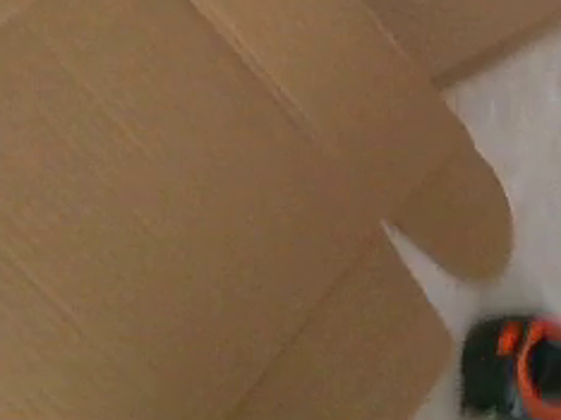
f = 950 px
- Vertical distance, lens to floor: 33.8 centimetres.
